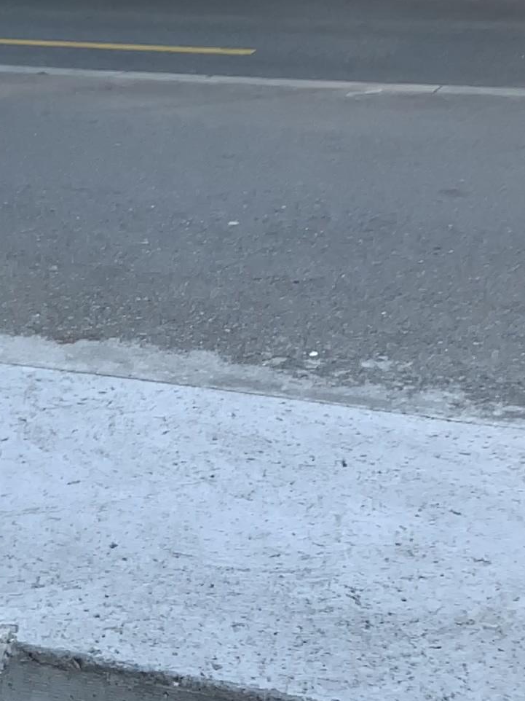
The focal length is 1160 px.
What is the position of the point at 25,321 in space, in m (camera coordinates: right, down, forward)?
(-0.42, -0.05, 2.02)

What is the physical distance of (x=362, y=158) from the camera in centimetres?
328

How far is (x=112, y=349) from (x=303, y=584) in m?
0.74

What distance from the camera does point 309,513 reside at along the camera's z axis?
4.58 feet

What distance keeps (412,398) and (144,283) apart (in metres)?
0.70

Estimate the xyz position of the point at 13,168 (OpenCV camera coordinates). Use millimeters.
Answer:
(-679, -495, 3146)

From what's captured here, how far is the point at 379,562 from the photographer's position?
129 centimetres

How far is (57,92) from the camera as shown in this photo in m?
4.31

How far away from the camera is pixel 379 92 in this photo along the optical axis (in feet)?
14.1

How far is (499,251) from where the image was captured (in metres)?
2.46

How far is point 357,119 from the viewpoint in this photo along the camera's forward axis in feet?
12.5

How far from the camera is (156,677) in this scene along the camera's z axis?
3.71ft

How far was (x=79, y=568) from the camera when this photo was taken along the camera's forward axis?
1281mm

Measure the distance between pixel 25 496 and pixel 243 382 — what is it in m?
0.46

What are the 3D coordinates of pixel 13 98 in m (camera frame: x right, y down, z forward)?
(-0.90, -0.92, 4.18)
